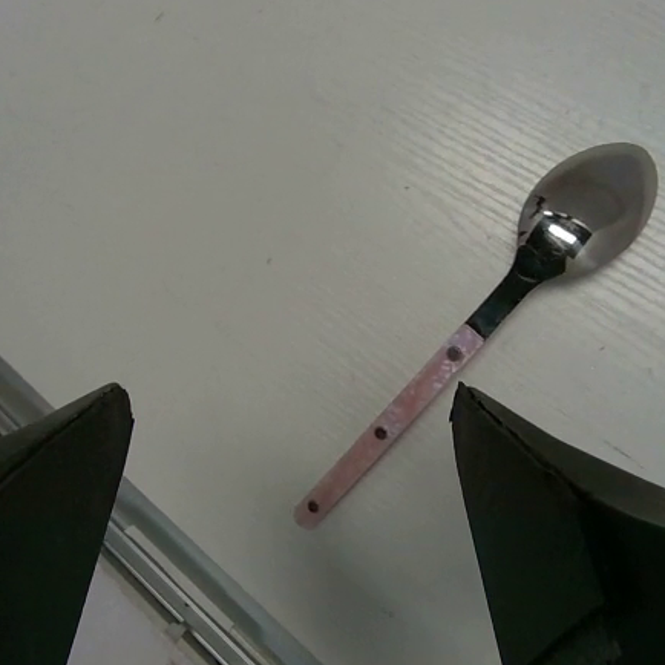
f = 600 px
distance from fingertips to the pink-handled spoon (inches):
6.1
viewer distance to the pink handle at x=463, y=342 (inches):
9.8
required lateral move for the pink handle:
right
